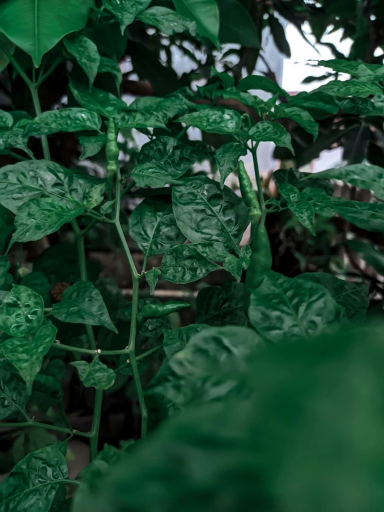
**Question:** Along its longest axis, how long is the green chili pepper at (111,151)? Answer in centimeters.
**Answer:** 4.5 centimetres.

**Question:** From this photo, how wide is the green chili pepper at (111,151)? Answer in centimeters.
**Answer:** 0.9 centimetres.

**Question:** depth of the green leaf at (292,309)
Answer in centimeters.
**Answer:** 35.0 centimetres.

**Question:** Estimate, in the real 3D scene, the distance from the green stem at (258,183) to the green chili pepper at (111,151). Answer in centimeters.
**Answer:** 10.7 centimetres.

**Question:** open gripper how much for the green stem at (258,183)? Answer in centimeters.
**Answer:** 0.4 centimetres.

